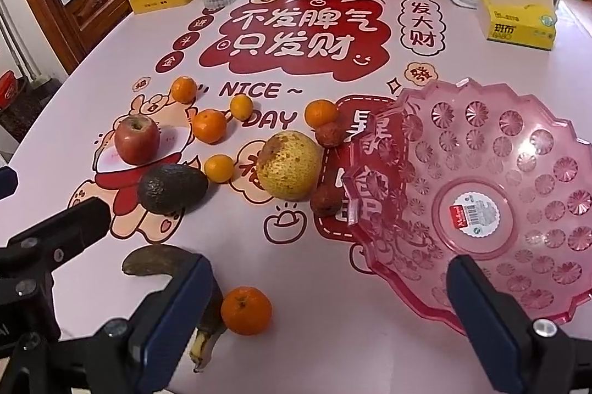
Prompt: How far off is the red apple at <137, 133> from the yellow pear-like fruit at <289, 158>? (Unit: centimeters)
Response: 21.0 centimetres

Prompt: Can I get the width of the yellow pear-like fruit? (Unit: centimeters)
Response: 6.4 centimetres

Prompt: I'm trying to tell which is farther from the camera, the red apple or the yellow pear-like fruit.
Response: the red apple

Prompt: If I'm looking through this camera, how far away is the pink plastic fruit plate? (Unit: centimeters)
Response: 35.2 centimetres

